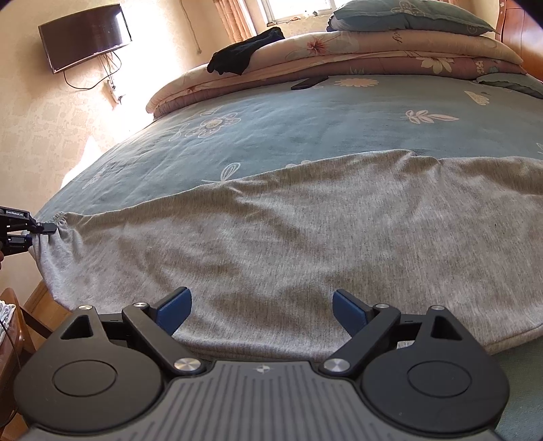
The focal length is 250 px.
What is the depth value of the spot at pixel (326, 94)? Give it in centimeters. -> 60.6 centimeters
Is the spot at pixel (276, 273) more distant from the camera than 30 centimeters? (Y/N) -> N
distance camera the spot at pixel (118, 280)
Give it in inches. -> 10.3 inches
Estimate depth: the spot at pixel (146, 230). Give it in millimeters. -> 322 millimeters
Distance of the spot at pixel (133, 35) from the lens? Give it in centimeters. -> 139.3 centimeters
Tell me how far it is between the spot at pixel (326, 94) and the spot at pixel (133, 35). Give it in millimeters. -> 1933 millimeters
